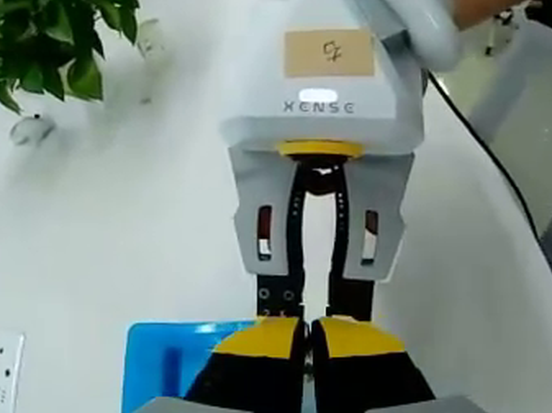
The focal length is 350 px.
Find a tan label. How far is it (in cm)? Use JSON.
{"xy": [316, 53], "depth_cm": 9.5}
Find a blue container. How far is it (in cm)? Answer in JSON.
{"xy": [166, 353], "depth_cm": 25.0}
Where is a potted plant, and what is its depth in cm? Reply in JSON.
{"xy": [43, 49], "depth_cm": 37.9}
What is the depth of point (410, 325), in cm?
25.9
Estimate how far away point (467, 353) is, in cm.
23.2
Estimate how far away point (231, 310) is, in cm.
28.7
